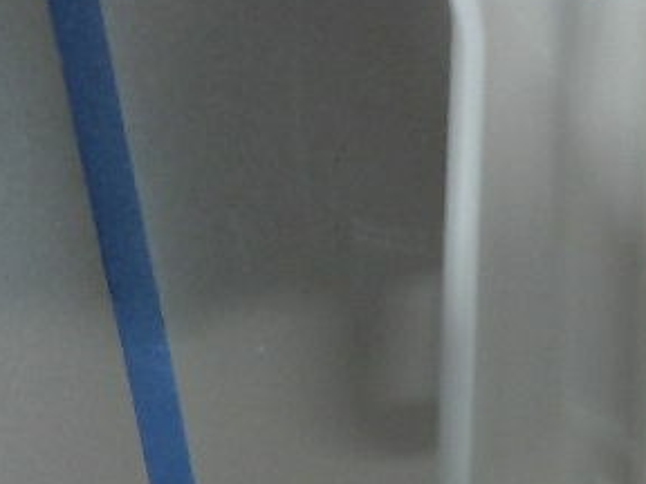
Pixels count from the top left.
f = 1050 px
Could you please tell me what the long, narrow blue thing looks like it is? A strip of blue tape.
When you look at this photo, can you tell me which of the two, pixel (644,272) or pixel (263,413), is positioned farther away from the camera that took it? Pixel (263,413)
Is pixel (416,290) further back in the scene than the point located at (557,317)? Yes
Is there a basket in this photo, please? No, there isn't.
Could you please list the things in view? A blue strip, a pale raised edge and smooth grey surfaces are in view.
